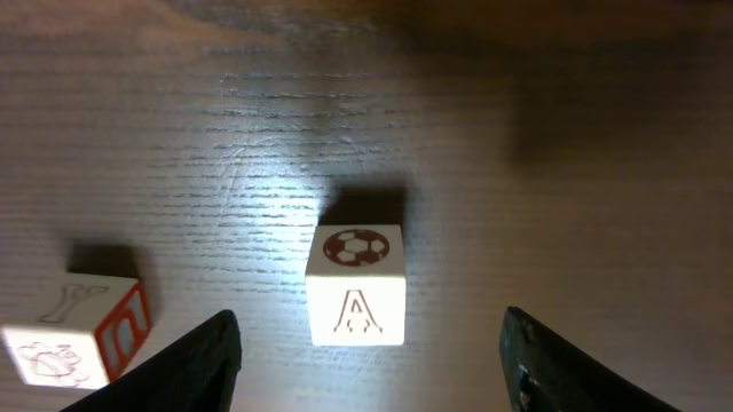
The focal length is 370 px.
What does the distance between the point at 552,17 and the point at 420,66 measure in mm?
38

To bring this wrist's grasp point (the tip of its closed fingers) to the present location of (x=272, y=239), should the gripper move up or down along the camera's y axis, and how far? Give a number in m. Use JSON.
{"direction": "up", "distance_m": 0.022}

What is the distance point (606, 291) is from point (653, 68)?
0.085m

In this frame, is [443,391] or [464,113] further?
[443,391]

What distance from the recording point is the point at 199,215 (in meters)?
0.134

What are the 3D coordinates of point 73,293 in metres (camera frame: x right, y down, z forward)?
(-0.109, 0.033, 0.138)

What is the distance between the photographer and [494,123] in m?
0.117

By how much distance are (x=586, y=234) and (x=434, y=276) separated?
0.058 metres

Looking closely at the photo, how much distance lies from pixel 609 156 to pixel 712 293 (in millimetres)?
81

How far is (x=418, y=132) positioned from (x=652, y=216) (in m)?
0.091

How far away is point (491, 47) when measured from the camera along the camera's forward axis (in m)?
0.107

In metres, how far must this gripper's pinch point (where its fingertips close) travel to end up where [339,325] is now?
0.023

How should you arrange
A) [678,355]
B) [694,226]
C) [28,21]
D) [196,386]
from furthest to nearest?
[678,355]
[694,226]
[28,21]
[196,386]

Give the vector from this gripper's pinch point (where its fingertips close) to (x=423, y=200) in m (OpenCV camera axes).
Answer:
(0.021, -0.036, 0.035)

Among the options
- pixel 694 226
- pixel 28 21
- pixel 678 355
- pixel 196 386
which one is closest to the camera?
pixel 196 386

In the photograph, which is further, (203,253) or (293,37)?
(203,253)

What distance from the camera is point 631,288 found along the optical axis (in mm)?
146

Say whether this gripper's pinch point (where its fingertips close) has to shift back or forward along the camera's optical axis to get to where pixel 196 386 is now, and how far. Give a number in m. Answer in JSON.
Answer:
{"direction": "back", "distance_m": 0.019}

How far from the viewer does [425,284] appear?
0.147 metres

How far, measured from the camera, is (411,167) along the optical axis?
12.5 cm

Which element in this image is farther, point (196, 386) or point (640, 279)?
point (640, 279)

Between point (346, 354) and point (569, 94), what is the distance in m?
0.134

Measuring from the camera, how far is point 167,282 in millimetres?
149

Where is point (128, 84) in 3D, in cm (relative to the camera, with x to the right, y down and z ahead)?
(-7.2, -3.7, 11.4)

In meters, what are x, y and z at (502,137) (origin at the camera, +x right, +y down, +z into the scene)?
(0.045, -0.021, 0.119)

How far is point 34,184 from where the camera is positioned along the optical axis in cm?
13.0

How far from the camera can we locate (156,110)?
11.7 cm
